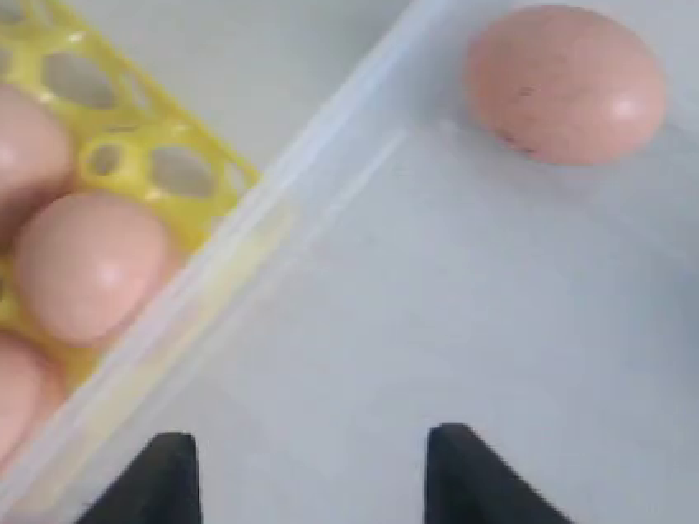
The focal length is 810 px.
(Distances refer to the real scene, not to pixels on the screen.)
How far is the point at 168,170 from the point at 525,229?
0.114 metres

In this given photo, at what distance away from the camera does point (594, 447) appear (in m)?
0.251

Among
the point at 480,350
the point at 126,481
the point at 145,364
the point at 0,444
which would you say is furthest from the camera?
the point at 480,350

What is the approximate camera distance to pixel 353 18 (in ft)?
0.923

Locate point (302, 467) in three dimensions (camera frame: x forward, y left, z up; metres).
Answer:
(0.257, 0.015, -0.065)

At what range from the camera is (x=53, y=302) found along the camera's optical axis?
0.203 m

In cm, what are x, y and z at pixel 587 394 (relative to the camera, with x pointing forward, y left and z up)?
(25.4, -7.2, -4.0)

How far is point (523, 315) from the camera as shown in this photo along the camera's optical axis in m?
0.259

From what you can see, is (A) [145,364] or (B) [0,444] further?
(A) [145,364]

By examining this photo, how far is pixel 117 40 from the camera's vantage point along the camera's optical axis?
0.287m

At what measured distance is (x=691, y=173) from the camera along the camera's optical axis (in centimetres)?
26.3

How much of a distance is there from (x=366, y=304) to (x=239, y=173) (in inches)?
2.31

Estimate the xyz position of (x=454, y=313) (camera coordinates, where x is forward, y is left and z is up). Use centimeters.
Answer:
(26.1, -3.3, -1.7)

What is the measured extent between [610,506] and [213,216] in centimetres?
14.6

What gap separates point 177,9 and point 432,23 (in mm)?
90

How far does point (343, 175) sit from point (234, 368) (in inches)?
2.88

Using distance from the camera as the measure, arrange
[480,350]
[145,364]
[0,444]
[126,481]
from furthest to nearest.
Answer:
1. [480,350]
2. [145,364]
3. [0,444]
4. [126,481]

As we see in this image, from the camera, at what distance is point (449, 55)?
275 mm

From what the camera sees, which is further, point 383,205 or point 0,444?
point 383,205

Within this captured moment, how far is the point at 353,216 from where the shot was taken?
0.881 ft

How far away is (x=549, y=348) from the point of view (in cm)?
25.7

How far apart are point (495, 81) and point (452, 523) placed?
161 millimetres
